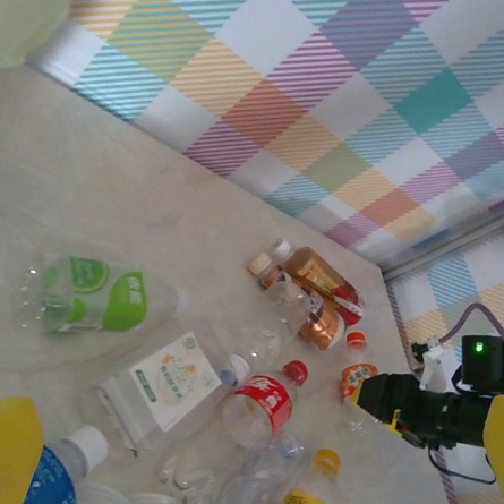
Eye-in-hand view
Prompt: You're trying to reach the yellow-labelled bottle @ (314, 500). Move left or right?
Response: right

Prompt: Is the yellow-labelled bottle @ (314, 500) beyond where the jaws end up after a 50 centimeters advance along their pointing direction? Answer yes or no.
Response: no

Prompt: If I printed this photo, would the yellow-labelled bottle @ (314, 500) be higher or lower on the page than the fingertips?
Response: lower

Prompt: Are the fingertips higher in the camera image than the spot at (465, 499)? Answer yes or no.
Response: yes

